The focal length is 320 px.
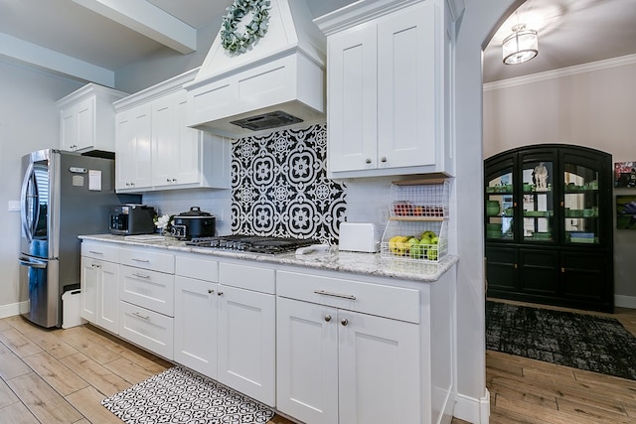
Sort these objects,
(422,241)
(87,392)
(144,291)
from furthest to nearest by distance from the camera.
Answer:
(144,291)
(87,392)
(422,241)

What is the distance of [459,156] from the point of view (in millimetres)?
1861

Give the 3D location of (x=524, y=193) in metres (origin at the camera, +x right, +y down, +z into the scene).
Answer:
(2.56, -0.23, 3.95)

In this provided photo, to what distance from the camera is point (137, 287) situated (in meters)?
2.55

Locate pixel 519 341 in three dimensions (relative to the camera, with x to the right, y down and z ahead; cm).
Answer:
(180, 116, 285)

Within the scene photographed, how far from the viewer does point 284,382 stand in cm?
170

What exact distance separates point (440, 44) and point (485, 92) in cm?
357

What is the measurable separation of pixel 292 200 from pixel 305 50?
1083 millimetres

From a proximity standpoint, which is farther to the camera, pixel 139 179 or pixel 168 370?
pixel 139 179

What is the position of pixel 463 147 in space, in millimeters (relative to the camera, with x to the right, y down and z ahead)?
(849, -377, 1854)

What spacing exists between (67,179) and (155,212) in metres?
0.84

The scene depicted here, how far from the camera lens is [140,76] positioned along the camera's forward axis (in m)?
3.84

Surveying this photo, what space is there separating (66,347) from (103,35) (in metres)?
3.05

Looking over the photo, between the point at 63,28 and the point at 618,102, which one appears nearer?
the point at 63,28

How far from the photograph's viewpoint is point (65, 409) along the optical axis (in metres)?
1.89

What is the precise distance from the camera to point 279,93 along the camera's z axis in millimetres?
2008

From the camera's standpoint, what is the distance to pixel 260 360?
1.79 metres

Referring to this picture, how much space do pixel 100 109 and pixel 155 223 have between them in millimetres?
1381

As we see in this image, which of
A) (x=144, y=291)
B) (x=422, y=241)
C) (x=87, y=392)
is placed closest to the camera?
(x=422, y=241)

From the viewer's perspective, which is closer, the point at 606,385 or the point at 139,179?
the point at 606,385

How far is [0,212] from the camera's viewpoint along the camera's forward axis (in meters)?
3.49

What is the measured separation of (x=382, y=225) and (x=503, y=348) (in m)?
1.68

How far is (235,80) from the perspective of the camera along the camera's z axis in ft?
7.29
